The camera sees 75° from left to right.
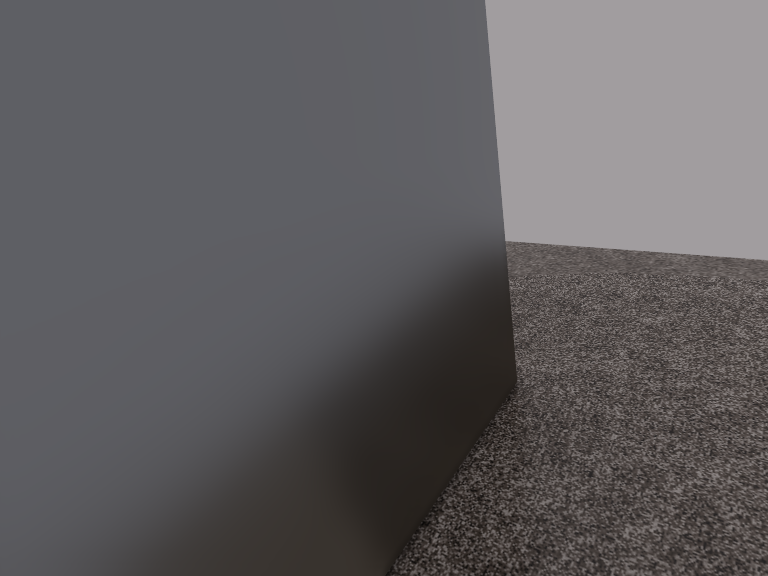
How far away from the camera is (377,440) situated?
1123 mm

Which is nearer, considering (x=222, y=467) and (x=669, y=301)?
(x=222, y=467)

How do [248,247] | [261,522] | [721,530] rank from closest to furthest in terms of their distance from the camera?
[248,247], [261,522], [721,530]

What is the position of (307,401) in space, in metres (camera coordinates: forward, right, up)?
(0.925, -0.141, -0.209)

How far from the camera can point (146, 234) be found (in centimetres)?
64.5

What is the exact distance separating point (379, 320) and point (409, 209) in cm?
25.5

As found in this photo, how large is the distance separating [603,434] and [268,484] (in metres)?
1.06

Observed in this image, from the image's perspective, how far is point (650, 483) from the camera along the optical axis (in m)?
1.31

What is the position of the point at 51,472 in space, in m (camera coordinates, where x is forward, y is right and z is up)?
(0.590, -0.391, -0.217)

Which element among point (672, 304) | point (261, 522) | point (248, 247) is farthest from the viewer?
point (672, 304)

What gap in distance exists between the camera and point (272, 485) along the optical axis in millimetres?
880

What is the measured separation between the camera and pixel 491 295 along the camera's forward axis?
4.965 ft

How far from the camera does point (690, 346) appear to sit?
5.829 feet

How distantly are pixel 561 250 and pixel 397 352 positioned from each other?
1813 millimetres

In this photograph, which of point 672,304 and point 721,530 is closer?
point 721,530

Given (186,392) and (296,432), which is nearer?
(186,392)

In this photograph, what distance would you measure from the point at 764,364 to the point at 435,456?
1.15m

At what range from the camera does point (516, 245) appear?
2837 millimetres

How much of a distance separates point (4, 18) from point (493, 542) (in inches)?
52.77

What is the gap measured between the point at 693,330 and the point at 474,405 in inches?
37.65

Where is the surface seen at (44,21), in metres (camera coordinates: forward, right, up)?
(0.530, -0.359, 0.281)

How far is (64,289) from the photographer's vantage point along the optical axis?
1.892 feet

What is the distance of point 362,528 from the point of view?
111.9 cm
